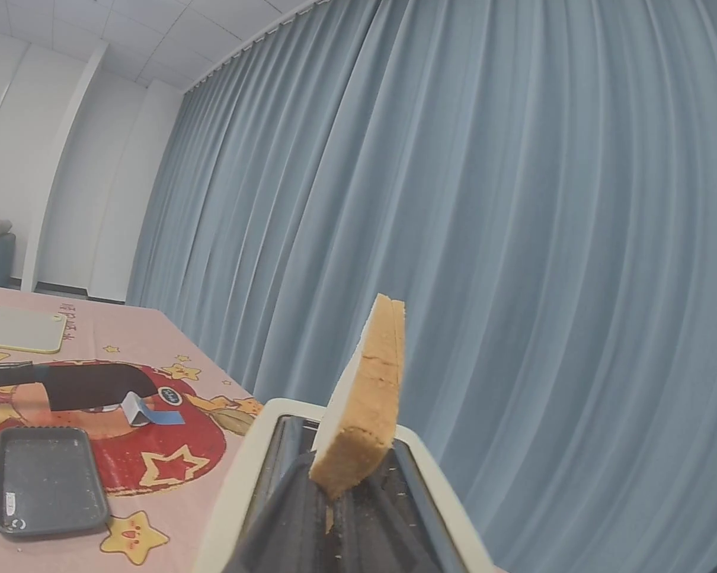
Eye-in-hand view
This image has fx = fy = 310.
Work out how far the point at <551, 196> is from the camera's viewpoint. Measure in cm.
About 74.2 centimetres.

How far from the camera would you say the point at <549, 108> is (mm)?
Approximately 755 millimetres.

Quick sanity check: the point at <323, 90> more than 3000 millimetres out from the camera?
No

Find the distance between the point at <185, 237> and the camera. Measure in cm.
Somewhere near 216.8 centimetres.

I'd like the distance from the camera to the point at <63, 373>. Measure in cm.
It's 28.1 centimetres away.

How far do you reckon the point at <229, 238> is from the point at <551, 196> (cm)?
159.6 centimetres or so.

